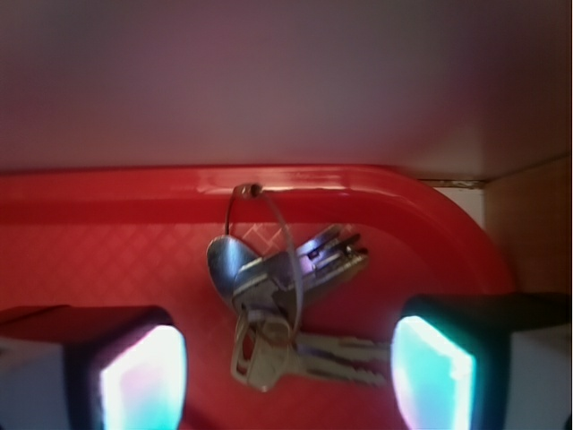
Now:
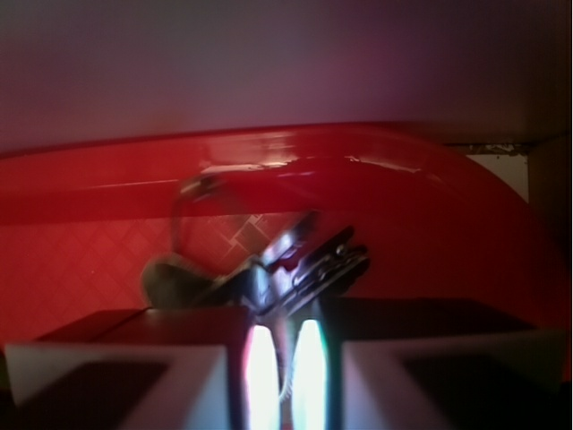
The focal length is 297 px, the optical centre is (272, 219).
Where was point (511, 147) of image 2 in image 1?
[471, 183]
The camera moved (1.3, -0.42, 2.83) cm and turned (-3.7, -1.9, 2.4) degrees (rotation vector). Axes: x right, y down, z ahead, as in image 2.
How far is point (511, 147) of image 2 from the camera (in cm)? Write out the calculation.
In image 1: (471, 183)
Lens distortion: too large to triangulate
Estimated depth ≈ 7.3 cm
